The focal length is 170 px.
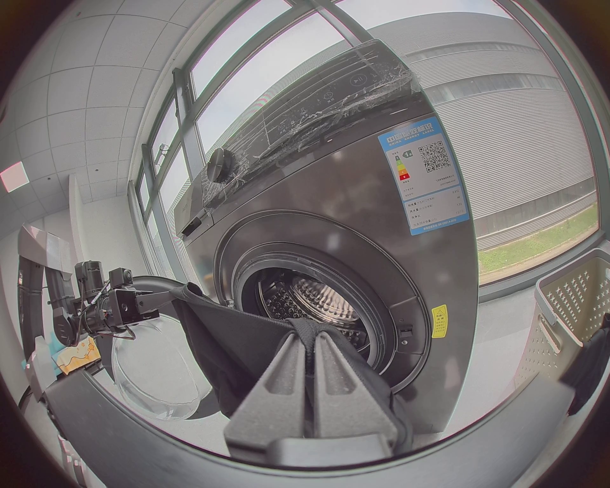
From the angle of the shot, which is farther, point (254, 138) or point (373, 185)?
point (254, 138)

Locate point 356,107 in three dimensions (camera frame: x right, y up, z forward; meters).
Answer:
(0.052, 0.139, 0.136)

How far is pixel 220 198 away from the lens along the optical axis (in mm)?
264

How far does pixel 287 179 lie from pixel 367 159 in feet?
0.327

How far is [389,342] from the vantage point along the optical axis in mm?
208

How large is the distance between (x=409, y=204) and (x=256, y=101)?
1240 millimetres

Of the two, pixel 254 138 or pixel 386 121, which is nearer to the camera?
pixel 386 121

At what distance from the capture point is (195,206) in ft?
1.015

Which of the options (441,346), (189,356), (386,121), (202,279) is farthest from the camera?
(202,279)

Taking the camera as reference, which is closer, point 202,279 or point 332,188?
point 332,188

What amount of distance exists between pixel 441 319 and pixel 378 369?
0.149 meters

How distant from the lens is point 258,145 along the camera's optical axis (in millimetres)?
201

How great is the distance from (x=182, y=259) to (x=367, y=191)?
8.597 ft

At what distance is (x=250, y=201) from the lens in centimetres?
23.9

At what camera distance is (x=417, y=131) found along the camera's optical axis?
4.83 inches

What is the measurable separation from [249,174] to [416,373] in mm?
406

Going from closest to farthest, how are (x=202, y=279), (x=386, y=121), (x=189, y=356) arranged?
(x=386, y=121) < (x=189, y=356) < (x=202, y=279)

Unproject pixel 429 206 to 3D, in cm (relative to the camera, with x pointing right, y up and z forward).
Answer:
(12.4, 3.7, 14.0)

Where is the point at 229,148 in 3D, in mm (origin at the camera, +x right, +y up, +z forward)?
(-124, 156, 234)

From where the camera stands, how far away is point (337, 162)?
16.8 centimetres

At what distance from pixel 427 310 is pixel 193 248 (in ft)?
1.625

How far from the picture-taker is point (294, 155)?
0.184 metres

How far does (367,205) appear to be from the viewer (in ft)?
0.554
